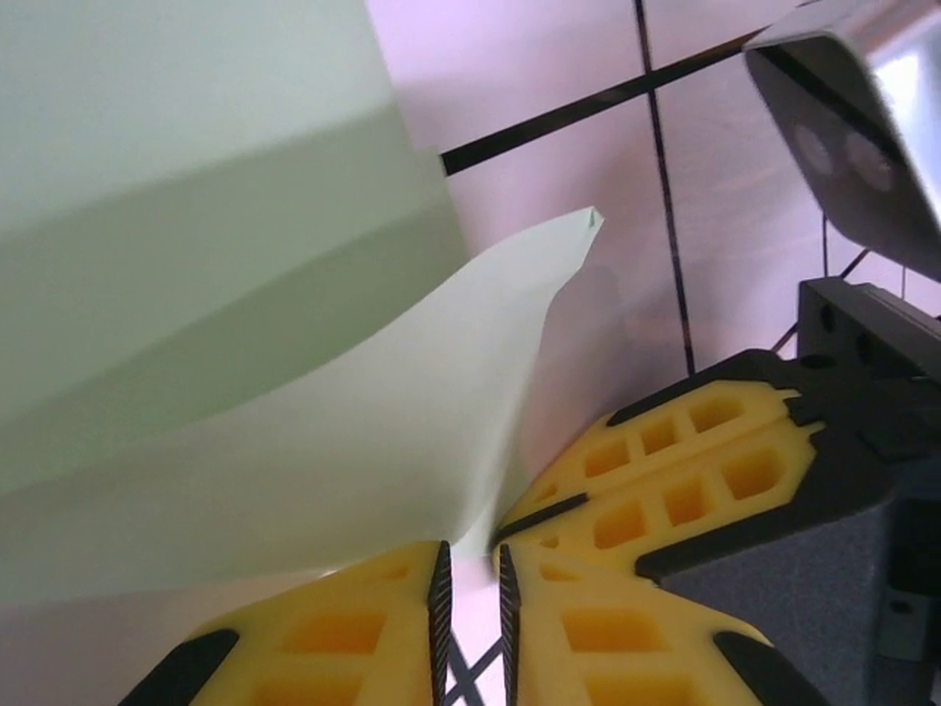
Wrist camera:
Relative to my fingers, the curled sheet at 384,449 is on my left.
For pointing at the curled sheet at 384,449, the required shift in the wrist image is up.
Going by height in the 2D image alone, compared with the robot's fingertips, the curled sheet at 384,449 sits higher.
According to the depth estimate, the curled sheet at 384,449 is 102 mm from the camera.
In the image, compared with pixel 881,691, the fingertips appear higher.
